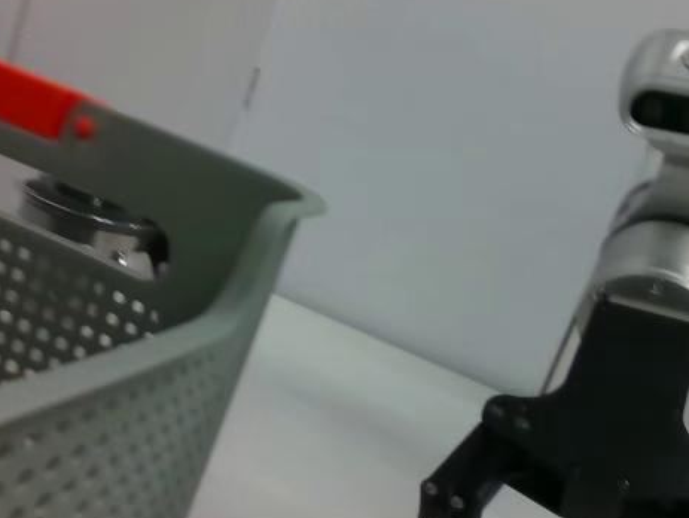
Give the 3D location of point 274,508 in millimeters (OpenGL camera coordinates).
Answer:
(-38, -137, -495)

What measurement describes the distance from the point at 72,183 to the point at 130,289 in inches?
2.01

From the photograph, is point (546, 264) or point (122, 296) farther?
point (546, 264)

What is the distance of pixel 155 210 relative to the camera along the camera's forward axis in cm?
37.8

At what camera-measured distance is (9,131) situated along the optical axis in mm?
398

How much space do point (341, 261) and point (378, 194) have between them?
0.08 metres

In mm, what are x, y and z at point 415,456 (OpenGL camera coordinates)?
(50, -139, -631)

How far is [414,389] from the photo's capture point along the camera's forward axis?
77.2cm

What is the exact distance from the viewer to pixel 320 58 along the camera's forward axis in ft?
2.89

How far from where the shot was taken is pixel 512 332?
84.3cm

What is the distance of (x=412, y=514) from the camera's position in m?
0.54

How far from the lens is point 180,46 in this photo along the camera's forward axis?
74.0cm

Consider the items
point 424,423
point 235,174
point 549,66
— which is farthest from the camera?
point 549,66

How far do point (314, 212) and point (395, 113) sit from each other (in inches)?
22.06

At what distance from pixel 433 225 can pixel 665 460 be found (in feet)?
1.75

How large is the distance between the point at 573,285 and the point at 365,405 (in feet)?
0.80

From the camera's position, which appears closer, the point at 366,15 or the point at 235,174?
the point at 235,174

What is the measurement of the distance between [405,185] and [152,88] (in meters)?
0.26

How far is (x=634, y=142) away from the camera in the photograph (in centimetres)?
78.6

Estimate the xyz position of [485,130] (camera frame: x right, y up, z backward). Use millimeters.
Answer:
(129, 117, -831)

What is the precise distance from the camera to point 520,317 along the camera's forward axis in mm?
839

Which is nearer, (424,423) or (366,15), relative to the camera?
(424,423)

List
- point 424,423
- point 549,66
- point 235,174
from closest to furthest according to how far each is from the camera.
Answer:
point 235,174 → point 424,423 → point 549,66
